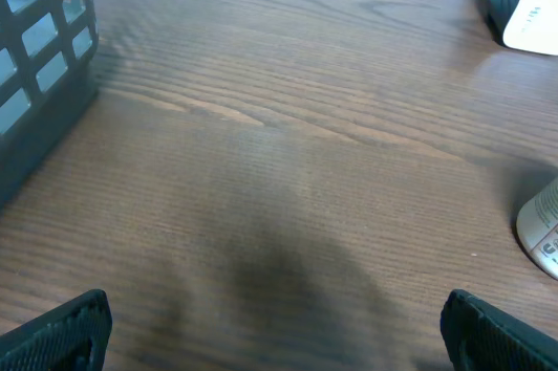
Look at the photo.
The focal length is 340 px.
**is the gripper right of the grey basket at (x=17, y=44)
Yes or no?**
Yes.

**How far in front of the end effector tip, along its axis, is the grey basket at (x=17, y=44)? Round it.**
0.10m.

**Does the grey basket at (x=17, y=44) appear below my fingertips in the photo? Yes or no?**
No.

